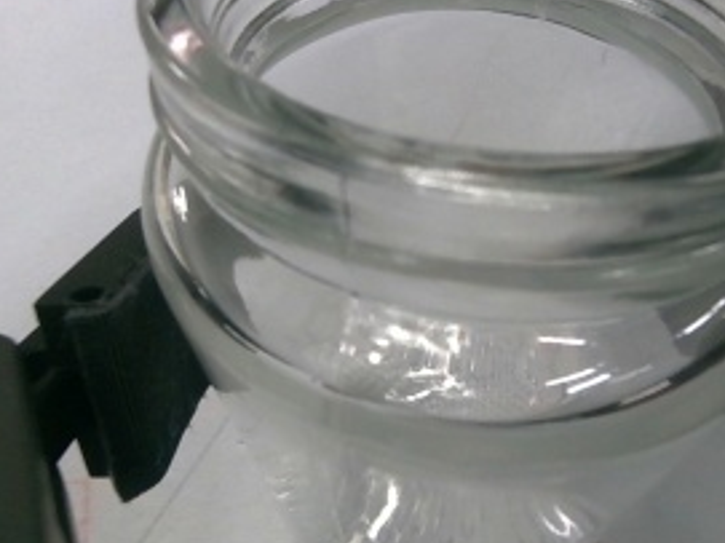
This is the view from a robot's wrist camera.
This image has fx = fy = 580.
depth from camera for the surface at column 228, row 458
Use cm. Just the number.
17.7
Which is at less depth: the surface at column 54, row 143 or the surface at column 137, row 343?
surface at column 137, row 343
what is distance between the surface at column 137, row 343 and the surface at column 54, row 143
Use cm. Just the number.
20.9
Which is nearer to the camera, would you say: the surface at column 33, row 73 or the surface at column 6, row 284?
surface at column 6, row 284
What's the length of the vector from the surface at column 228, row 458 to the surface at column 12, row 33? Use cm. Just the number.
24.3
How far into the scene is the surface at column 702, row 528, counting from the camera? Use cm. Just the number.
16.5
